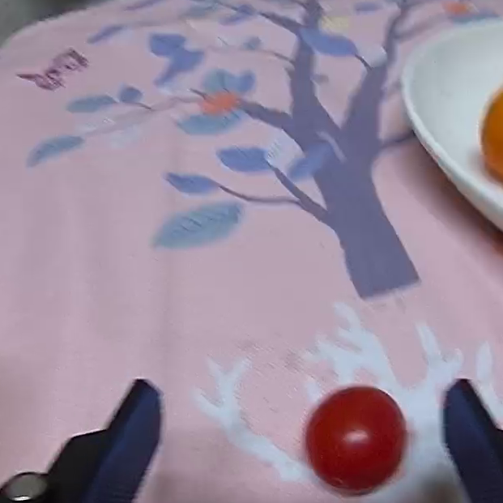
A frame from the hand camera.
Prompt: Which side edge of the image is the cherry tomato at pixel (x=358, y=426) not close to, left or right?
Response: Left.

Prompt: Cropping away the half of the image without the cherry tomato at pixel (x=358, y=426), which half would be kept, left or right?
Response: Right.

